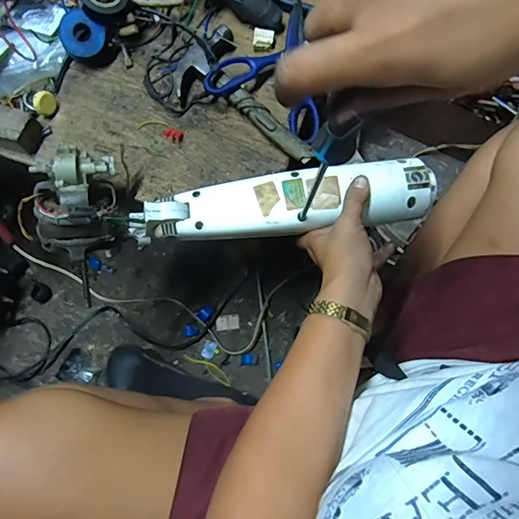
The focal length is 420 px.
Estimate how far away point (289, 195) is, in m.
0.425
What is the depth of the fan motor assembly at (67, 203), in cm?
46.3
